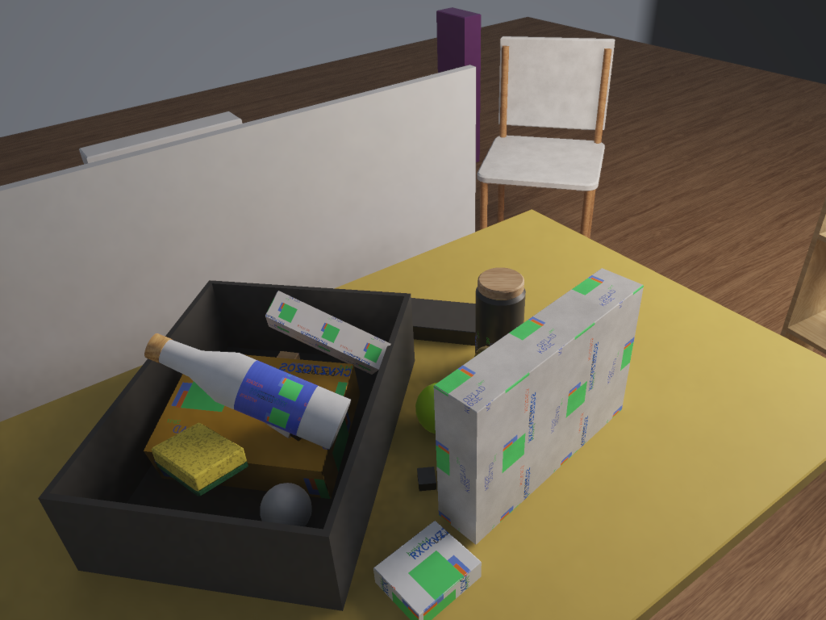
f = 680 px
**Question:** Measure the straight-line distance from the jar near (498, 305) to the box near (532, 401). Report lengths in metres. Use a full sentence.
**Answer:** The Euclidean distance from the jar near (498, 305) to the box near (532, 401) measures 0.209 meters.

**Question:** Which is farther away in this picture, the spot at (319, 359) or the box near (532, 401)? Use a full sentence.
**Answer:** Between the spot at (319, 359) and the box near (532, 401), the object deeper in the scene is the spot at (319, 359).

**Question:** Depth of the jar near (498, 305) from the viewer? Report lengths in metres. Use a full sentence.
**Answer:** Along the camera's viewing axis, the jar near (498, 305) is 0.887 meters out.

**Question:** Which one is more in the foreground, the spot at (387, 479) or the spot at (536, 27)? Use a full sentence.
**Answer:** Comparing the spot at (387, 479) with the spot at (536, 27), the nearer to the camera is the spot at (387, 479).

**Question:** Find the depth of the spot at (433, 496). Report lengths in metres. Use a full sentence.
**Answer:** The z-distance from the camera to the spot at (433, 496) is 0.803 meters.

